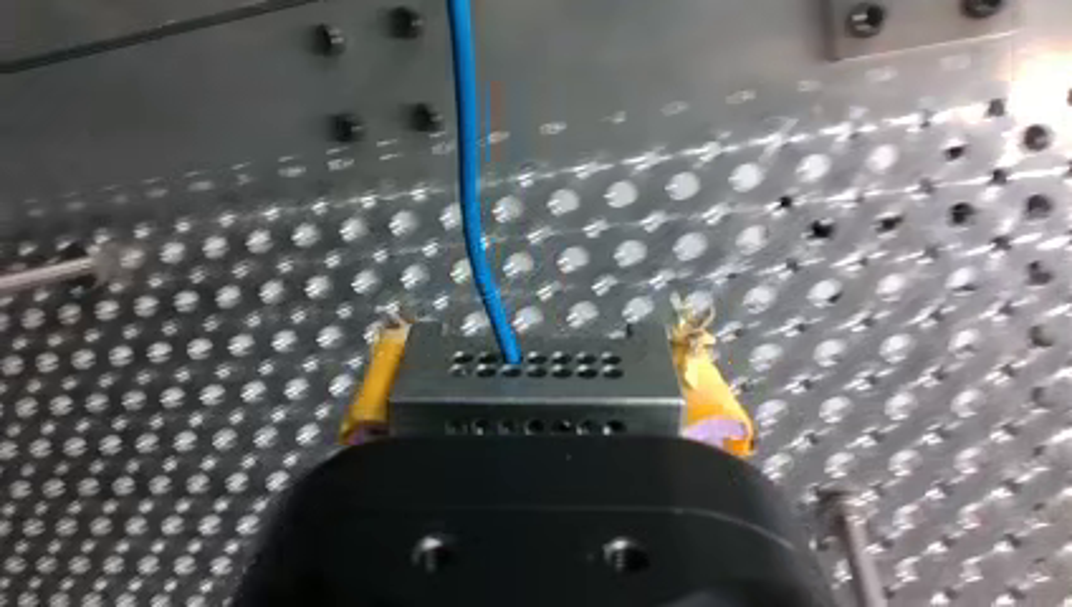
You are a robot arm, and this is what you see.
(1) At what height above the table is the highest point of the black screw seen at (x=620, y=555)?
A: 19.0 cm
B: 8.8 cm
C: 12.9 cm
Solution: A: 19.0 cm
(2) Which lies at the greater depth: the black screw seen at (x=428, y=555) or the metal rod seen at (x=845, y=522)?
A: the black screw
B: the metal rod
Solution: B: the metal rod
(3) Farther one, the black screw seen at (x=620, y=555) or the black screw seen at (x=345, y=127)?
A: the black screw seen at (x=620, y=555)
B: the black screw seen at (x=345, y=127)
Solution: B: the black screw seen at (x=345, y=127)
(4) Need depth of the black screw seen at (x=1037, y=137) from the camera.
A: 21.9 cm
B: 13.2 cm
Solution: A: 21.9 cm
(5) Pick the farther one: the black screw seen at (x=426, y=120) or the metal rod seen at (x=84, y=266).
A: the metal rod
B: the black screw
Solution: A: the metal rod
